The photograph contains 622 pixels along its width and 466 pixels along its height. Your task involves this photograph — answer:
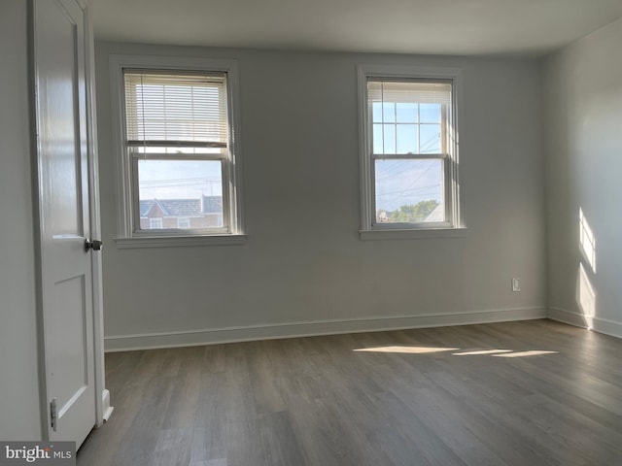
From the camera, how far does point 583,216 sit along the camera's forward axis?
3.64 metres

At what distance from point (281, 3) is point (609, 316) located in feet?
12.1

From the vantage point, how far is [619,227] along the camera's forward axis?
331 centimetres

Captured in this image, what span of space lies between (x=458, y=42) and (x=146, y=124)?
281 cm

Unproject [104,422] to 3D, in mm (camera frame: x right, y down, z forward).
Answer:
(-1075, 989, 2070)

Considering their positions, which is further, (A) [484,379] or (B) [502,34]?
(B) [502,34]

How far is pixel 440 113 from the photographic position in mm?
3916

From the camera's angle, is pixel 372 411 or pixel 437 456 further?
pixel 372 411

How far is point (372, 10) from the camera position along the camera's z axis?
292 centimetres

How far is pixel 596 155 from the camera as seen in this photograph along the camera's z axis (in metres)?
3.49

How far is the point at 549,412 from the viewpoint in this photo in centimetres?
206

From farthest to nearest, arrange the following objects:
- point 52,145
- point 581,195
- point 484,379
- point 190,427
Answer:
point 581,195
point 484,379
point 190,427
point 52,145

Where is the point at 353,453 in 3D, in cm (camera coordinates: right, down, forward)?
(18, 97, 174)

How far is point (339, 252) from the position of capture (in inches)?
145

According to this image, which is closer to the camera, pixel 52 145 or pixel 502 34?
pixel 52 145

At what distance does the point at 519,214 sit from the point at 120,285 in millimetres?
3816

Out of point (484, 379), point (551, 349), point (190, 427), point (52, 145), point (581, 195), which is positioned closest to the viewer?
point (52, 145)

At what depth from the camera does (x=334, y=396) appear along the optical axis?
233 centimetres

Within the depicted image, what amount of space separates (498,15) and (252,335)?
328 cm

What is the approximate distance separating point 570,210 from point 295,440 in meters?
3.38

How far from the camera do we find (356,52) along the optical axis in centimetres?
365

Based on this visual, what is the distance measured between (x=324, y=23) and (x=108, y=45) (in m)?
1.79

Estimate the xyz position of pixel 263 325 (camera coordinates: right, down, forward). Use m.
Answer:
(-0.42, 0.83, 3.56)
